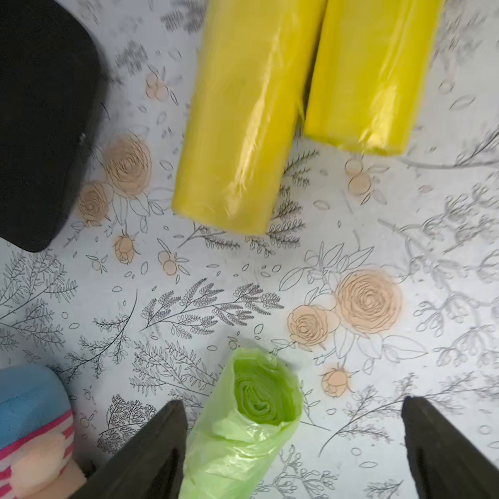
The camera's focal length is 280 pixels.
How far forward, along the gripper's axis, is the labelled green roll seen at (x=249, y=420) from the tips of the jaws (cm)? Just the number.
3.1

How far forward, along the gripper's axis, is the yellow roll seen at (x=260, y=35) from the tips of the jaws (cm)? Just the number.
8.3

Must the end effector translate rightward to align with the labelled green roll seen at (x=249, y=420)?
No.

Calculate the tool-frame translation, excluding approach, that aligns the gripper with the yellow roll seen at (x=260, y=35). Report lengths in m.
0.013 to the left and 0.111 up

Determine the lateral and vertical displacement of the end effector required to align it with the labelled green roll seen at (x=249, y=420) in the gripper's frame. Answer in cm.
2.2 to the left and 5.1 down

